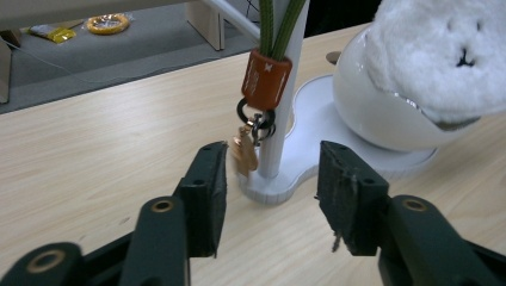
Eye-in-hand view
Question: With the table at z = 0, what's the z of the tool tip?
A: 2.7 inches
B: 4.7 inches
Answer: B

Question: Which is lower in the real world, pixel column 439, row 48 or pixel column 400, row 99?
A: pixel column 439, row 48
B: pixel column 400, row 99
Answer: B

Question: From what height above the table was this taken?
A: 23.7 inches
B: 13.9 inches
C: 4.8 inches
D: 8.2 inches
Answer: D

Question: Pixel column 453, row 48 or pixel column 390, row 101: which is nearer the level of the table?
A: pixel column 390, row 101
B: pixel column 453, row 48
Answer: A

